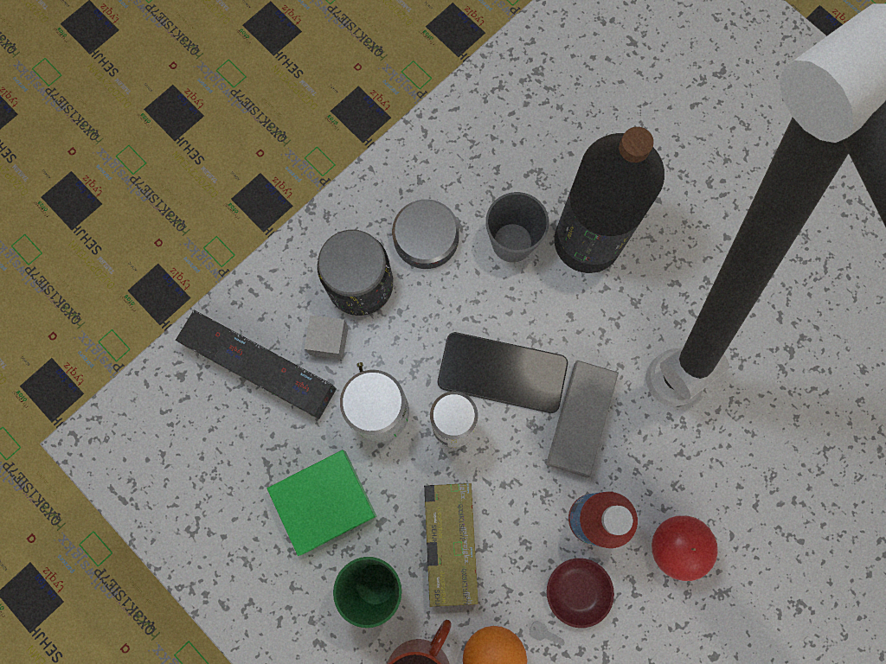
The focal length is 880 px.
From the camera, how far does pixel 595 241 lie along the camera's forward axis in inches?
39.46

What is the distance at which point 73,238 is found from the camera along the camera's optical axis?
1.880m

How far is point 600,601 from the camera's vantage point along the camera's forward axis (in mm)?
1040

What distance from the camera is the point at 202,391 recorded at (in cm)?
110.3

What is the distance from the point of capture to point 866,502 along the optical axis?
3.502ft

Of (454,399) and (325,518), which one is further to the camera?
(325,518)

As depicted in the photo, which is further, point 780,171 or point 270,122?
point 270,122

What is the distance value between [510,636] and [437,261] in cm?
45.5

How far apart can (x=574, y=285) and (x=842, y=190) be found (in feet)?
1.236

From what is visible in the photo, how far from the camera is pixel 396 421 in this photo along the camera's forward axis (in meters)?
0.985

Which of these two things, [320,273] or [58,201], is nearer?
[320,273]

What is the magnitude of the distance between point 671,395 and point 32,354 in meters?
1.370

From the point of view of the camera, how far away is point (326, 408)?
1097 millimetres

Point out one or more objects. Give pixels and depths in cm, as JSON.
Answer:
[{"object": "block", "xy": [582, 418], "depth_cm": 106.2}]

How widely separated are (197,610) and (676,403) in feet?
2.058

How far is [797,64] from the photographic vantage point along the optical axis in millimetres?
474

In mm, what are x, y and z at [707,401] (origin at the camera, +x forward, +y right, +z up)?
(1094, 330, -87)

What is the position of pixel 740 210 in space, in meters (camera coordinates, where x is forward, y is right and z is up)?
(1.144, 0.388, 0.159)
